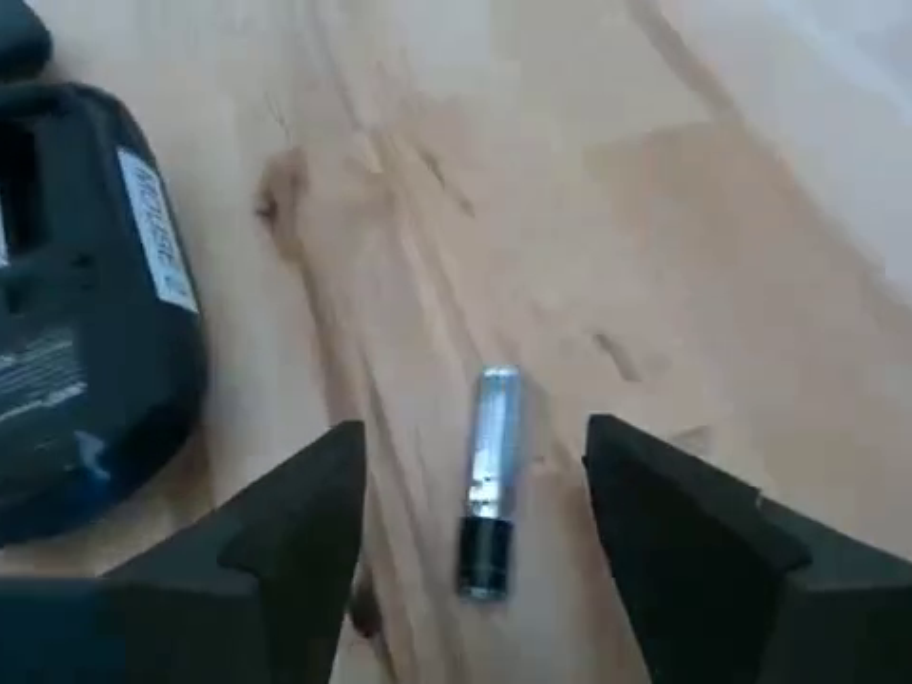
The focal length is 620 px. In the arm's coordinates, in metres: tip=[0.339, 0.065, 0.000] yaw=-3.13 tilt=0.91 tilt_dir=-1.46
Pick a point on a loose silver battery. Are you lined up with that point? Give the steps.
Loose silver battery: at (489, 483)
Going straight down, the gripper lands at: (487, 473)
Error right in the picture ≈ 0.000 m
Error up in the picture ≈ -0.002 m
Picture right, in the arm's axes = (cos(yaw), sin(yaw)) = (cos(-3.13), sin(-3.13)) = (-1.000, -0.012)
Picture up, in the arm's axes = (-sin(yaw), cos(yaw)) = (0.012, -1.000)
Move = error right × picture right + error up × picture up = 0.000 × (-1.000, -0.012) + (-0.002) × (0.012, -1.000) = (0.000, 0.002) m
New position = tip + move = (0.339, 0.065) + (0.000, 0.002) = (0.339, 0.067) m
Distance to move = √(0.000² + 0.002²) = 0.002 m
Lined up (within 0.02 m)? 0.002 < 0.02, so yes
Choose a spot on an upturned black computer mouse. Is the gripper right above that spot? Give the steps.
Upturned black computer mouse: at (21, 303)
Going straight down, the gripper lands at: (487, 473)
Error right in the picture ≈ -0.089 m
Error up in the picture ≈ 0.028 m
Picture right, in the arm's axes = (cos(yaw), sin(yaw)) = (cos(-3.13), sin(-3.13)) = (-1.000, -0.012)
Picture up, in the arm's axes = (-sin(yaw), cos(yaw)) = (0.012, -1.000)
Move = error right × picture right + error up × picture up = -0.089 × (-1.000, -0.012) + 0.028 × (0.012, -1.000) = (0.089, -0.027) m
New position = tip + move = (0.339, 0.065) + (0.089, -0.027) = (0.428, 0.038) m
Distance to move = √(0.089² + (-0.027)²) = 0.093 m
Lined up (within 0.02 m)? 0.093 ≥ 0.02, so no
